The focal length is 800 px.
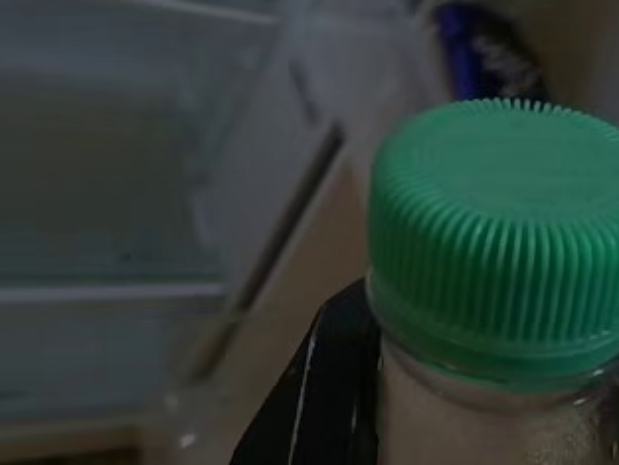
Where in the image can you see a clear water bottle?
(517, 464)

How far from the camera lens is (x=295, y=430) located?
81mm

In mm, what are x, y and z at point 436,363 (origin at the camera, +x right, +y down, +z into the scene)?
(12, 12, 75)

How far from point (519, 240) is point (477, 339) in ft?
0.03

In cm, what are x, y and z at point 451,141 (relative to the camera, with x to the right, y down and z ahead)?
(1.4, -0.9, 7.6)

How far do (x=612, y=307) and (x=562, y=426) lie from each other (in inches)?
0.59

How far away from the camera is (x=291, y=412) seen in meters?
0.08

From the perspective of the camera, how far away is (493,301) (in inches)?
2.62

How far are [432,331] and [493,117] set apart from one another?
2.3 cm

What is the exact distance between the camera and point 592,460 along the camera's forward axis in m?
0.08

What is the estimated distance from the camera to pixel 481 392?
0.07 meters

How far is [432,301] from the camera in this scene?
7.1 cm

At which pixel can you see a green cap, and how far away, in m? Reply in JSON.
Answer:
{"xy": [521, 234], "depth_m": 0.065}

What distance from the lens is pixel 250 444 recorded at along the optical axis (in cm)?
8.1

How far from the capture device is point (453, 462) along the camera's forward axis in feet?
0.26
